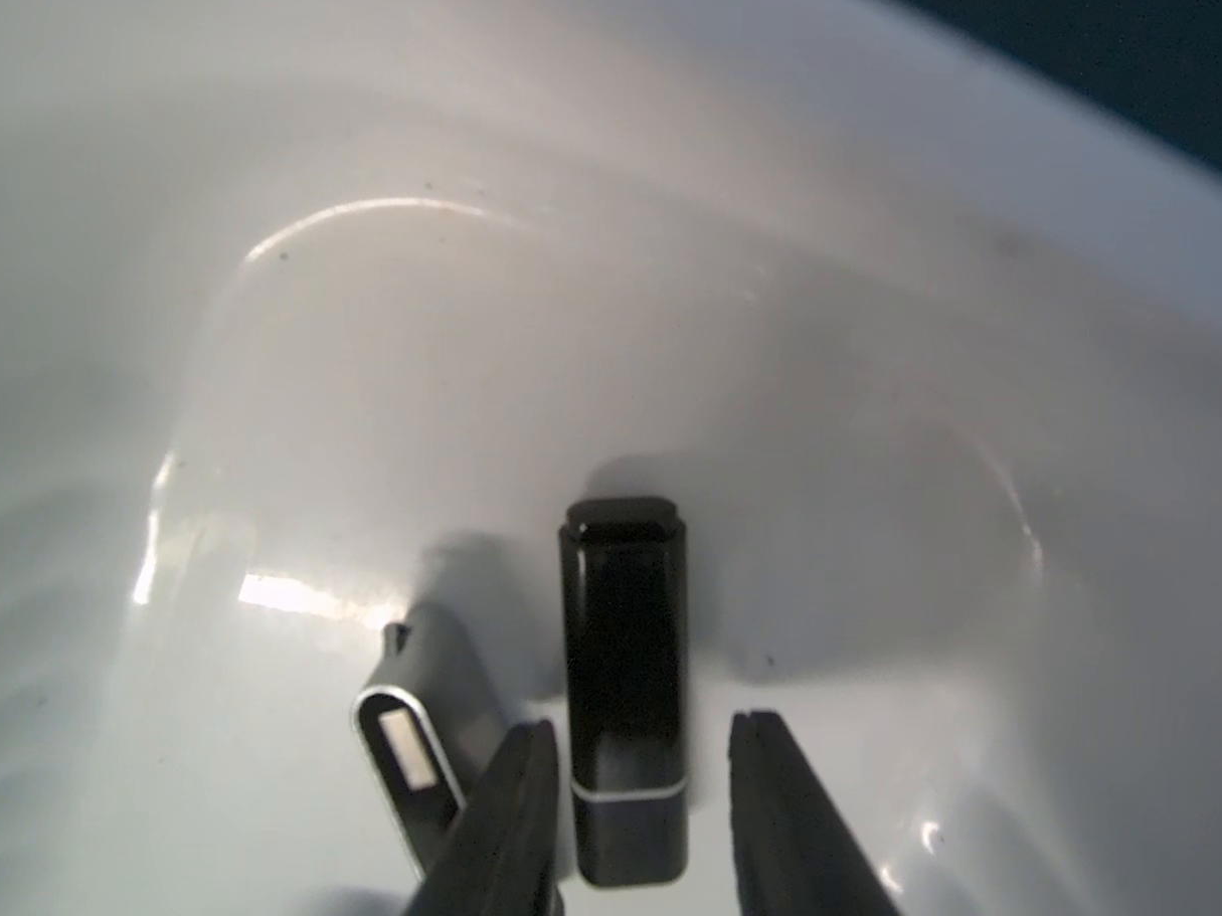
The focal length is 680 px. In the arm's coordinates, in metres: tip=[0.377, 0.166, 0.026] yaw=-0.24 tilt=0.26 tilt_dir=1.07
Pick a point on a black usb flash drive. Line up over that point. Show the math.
Black usb flash drive: pixel (626, 651)
Spot straight below the gripper: (632, 778)
Gap right in the image ≈ -0.001 m
Gap up in the image ≈ 0.020 m
Image right, in the arm's axes = (cos(yaw), sin(yaw)) = (cos(-0.24), sin(-0.24)) = (0.971, -0.238)
Image up, in the arm's axes = (-sin(yaw), cos(yaw)) = (0.238, 0.971)
Move = gap right × image right + gap up × image up = -0.001 × (0.971, -0.238) + 0.020 × (0.238, 0.971) = (0.004, 0.020) m
Goal = tip + move = (0.377, 0.166) + (0.004, 0.020) = (0.381, 0.186) m
Distance to move = √(0.004² + 0.020²) = 0.02040 m
Lined up before the move (within 0.02 m)? 0.02040 ≥ 0.02, so no
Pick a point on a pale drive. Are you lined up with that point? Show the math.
Pale drive: pixel (413, 733)
Spot straight below the gripper: (632, 778)
Gap right in the image ≈ -0.028 m
Gap up in the image ≈ 0.012 m
Image right, in the arm's axes = (cos(yaw), sin(yaw)) = (cos(-0.24), sin(-0.24)) = (0.971, -0.238)
Image up, in the arm's axes = (-sin(yaw), cos(yaw)) = (0.238, 0.971)
Move = gap right × image right + gap up × image up = -0.028 × (0.971, -0.238) + 0.012 × (0.238, 0.971) = (-0.024, 0.018) m
Goal = tip + move = (0.377, 0.166) + (-0.024, 0.018) = (0.353, 0.184) m
Distance to move = √((-0.024)² + 0.018²) = 0.030 m
Lined up (within 0.02 m)? 0.030 ≥ 0.02, so no
